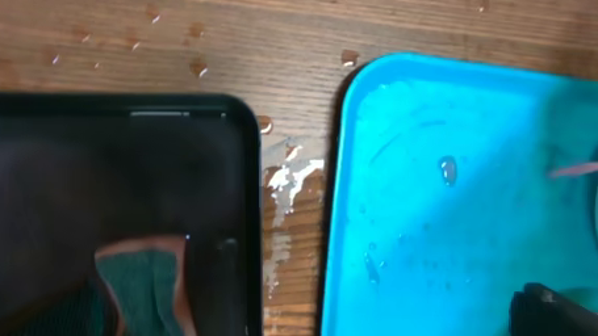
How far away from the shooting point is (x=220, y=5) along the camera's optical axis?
0.969ft

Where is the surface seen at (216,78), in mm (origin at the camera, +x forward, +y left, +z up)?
(295, 57, 63)

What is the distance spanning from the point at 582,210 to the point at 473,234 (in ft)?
0.331

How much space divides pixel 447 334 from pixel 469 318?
0.021 meters

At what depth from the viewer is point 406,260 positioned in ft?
1.040

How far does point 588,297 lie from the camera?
344 mm

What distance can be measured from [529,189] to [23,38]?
0.380m

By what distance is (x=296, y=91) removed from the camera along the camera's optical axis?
1.000ft

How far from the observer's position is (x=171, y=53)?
0.951ft

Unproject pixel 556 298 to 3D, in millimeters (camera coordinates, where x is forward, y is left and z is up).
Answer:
(81, -49, -25)

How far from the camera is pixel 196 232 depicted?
11.41 inches

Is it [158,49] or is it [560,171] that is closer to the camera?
[158,49]

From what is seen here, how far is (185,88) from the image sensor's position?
29.2 centimetres

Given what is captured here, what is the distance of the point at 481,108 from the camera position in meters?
0.327

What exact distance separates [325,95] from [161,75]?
0.115 m

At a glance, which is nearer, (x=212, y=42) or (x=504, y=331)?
(x=212, y=42)

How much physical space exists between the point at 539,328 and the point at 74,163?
27.3cm

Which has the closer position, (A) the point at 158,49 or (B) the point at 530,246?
(A) the point at 158,49

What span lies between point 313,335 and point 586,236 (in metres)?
0.236

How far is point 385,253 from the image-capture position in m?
0.314

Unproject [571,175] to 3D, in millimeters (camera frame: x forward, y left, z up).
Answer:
(341, -222, -6)
